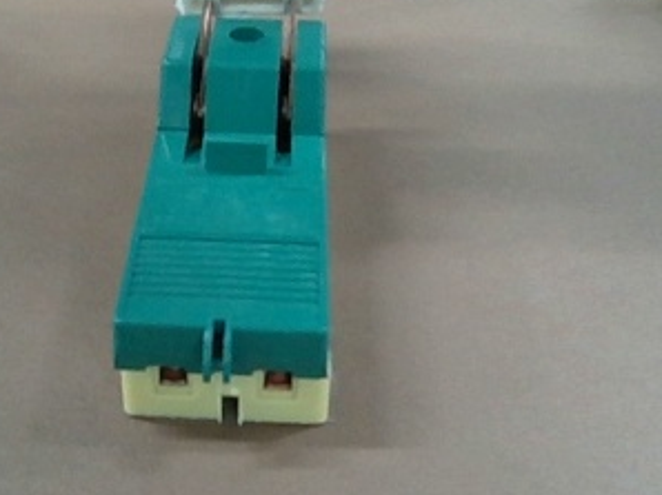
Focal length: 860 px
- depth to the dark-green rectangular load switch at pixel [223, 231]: 0.185 metres
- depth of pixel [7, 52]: 0.306 metres
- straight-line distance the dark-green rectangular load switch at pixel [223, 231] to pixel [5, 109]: 0.130 metres
